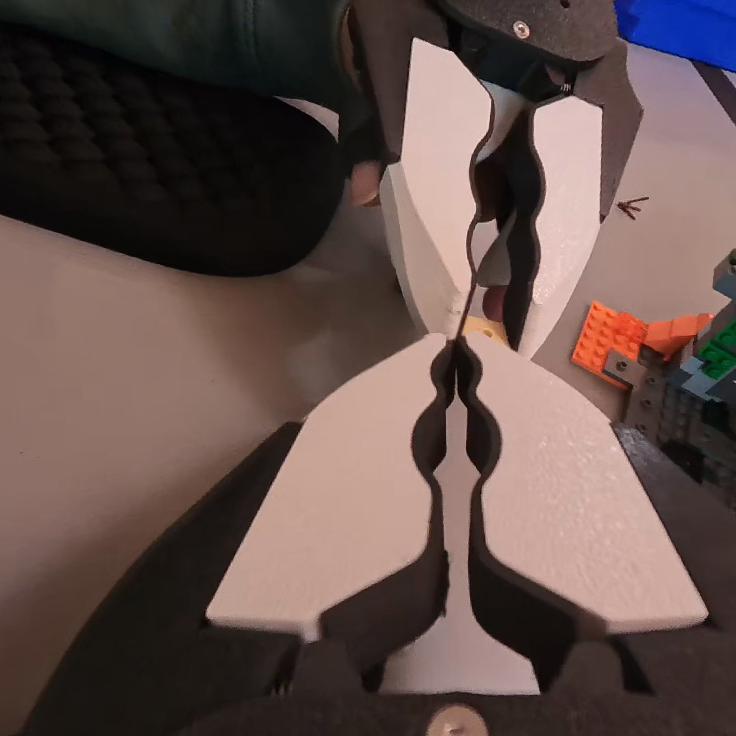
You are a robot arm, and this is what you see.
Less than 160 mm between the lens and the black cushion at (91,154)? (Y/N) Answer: N
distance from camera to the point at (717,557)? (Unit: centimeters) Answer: ~6.3 cm
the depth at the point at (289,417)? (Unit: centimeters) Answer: ~20.6 cm
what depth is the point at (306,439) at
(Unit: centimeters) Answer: ~9.5 cm
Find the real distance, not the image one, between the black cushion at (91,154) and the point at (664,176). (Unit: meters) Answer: ~0.377 m
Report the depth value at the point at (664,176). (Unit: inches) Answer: ~14.8 in
